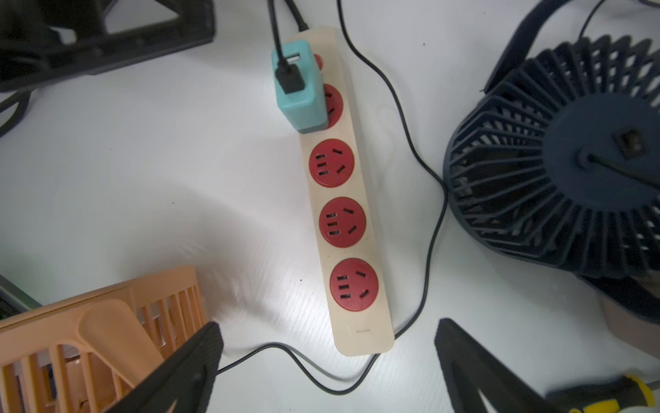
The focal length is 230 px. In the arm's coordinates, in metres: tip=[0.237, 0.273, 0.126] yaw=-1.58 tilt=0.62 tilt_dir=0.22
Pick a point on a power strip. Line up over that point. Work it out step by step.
Power strip: pixel (340, 190)
Where the gripper would land: (345, 290)
Offset right in the picture ≈ -0.005 m
Offset up in the picture ≈ 0.072 m
Picture right, in the arm's axes = (cos(yaw), sin(yaw)) = (cos(-1.58), sin(-1.58)) = (-0.009, -1.000)
Picture up, in the arm's axes = (-sin(yaw), cos(yaw)) = (1.000, -0.009)
Move = offset right × picture right + offset up × picture up = -0.005 × (-0.009, -1.000) + 0.072 × (1.000, -0.009) = (0.072, 0.004) m
Target = tip + move = (0.237, 0.273) + (0.072, 0.004) = (0.309, 0.277) m
Distance to move = √(0.072² + 0.004²) = 0.072 m
Already lined up (within 0.02 m)? 0.072 ≥ 0.02, so no
